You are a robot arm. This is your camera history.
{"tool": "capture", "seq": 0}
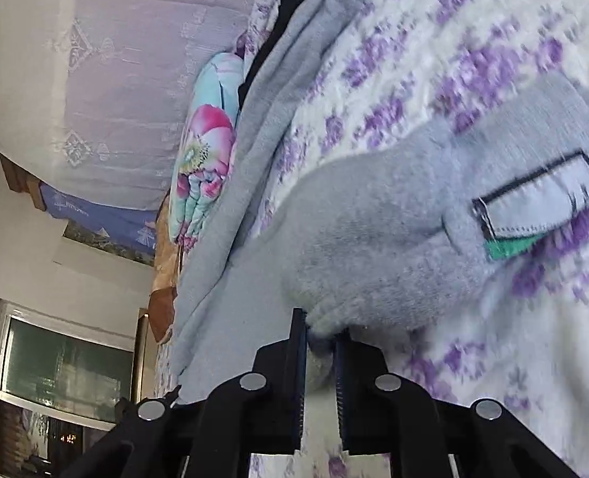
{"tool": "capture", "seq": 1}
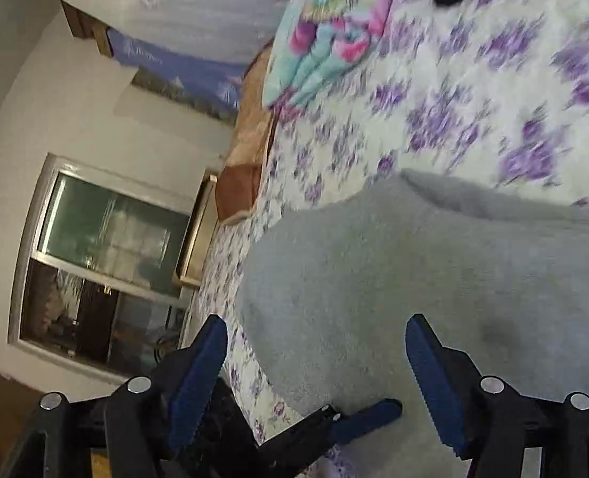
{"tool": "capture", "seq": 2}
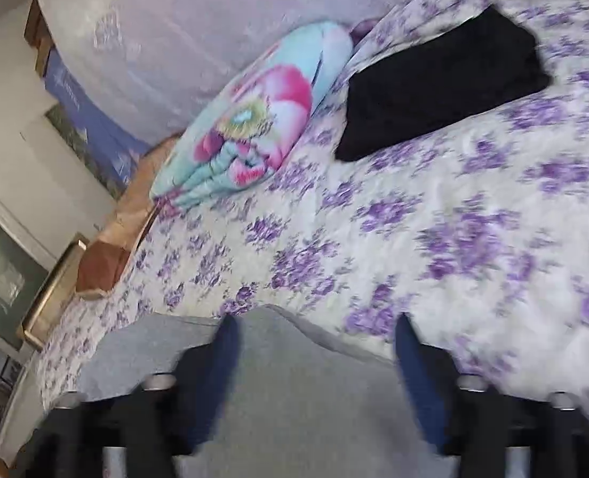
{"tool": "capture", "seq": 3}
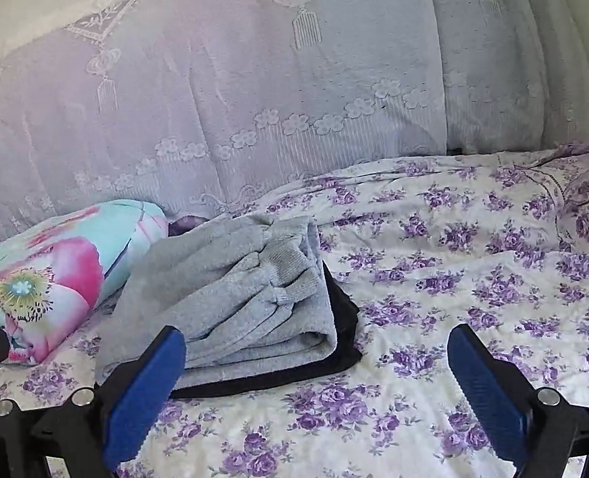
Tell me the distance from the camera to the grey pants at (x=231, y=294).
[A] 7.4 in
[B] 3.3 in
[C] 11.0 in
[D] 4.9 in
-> C
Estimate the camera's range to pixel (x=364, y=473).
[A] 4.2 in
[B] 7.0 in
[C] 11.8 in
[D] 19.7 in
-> B
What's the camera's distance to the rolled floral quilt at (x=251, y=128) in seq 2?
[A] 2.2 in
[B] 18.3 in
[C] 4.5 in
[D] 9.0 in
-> B
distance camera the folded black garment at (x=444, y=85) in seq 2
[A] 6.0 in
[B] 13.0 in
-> B
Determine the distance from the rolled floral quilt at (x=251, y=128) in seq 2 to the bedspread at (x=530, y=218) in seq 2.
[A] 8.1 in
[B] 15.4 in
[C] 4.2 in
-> B
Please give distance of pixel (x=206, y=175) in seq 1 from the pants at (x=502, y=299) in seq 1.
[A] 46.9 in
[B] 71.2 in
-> B
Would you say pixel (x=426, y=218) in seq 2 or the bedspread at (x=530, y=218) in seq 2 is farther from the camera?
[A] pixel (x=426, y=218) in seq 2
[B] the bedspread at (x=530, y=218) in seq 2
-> A
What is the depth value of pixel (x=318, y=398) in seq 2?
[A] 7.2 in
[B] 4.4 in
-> A
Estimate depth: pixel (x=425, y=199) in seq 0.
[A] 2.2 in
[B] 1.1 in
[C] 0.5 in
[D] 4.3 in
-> D
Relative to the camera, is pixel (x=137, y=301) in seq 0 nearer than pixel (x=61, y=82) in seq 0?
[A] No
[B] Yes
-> A
